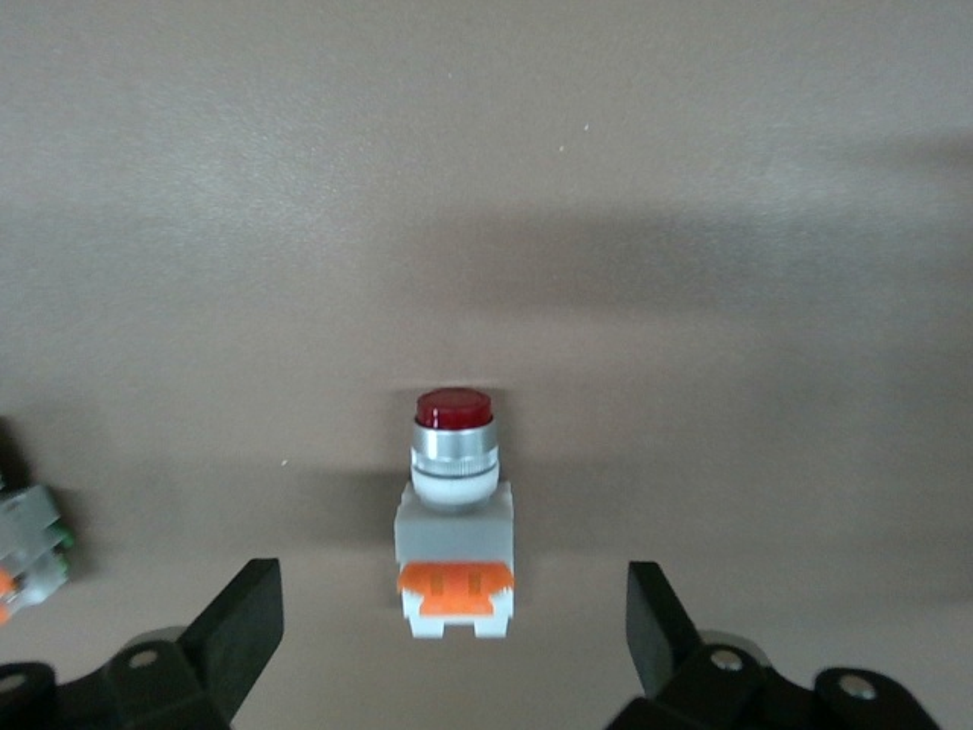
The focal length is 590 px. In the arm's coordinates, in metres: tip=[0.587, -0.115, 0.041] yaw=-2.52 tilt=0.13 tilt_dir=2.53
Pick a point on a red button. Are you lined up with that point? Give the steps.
Red button: pixel (453, 516)
Where the gripper would land: (455, 558)
Offset right in the image ~ 0.001 m
Offset up in the image ~ 0.013 m
Image right, in the arm's axes = (cos(yaw), sin(yaw)) = (cos(-2.52), sin(-2.52)) = (-0.813, -0.582)
Image up, in the arm's axes = (-sin(yaw), cos(yaw)) = (0.582, -0.813)
Move = offset right * image right + offset up * image up = 0.001 * (-0.813, -0.582) + 0.013 * (0.582, -0.813) = (0.007, -0.011) m
New position = tip + move = (0.587, -0.115) + (0.007, -0.011) = (0.594, -0.126) m
Length of the move = sqrt(0.007**2 + (-0.011)**2) = 0.013 m
Lined up (within 0.02 m)? 0.013 < 0.02, so yes
